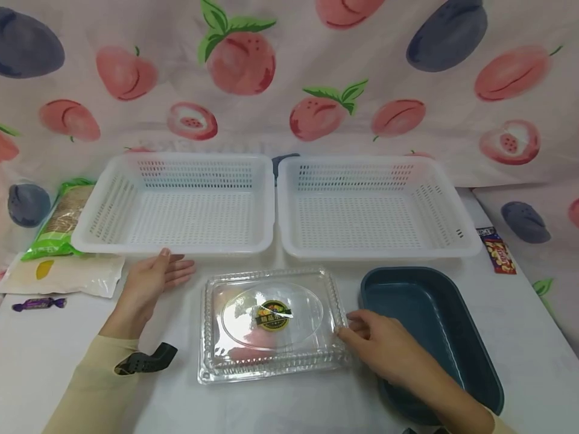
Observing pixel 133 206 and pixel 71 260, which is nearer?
pixel 71 260

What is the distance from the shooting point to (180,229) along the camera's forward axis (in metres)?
0.617

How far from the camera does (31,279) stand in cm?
51.4

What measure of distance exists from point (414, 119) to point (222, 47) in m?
0.377

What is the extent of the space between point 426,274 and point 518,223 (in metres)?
0.249

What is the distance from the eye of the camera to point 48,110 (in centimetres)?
48.5

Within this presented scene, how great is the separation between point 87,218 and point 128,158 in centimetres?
17.9

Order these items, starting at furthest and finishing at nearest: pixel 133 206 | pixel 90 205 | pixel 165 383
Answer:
1. pixel 133 206
2. pixel 90 205
3. pixel 165 383

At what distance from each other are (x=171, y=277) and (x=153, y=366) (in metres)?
0.149

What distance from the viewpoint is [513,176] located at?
61.0 cm

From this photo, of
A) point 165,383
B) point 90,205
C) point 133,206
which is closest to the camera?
point 165,383

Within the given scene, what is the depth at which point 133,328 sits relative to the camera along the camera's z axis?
15.07 inches

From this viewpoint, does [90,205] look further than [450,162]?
No

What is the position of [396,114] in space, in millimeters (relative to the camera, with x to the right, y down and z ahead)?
(198, -213, 555)

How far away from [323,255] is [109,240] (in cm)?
43.0

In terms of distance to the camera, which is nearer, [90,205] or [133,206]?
[90,205]

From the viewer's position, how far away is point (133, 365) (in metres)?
0.375

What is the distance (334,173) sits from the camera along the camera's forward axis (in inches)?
25.99

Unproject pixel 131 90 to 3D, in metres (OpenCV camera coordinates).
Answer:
(-0.253, -0.225, 0.449)

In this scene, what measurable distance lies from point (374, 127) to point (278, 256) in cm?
34.2

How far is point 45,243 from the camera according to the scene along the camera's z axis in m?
0.544

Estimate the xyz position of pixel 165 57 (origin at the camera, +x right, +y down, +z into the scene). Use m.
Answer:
(-0.189, -0.269, 0.430)

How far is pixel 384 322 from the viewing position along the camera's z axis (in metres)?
0.378
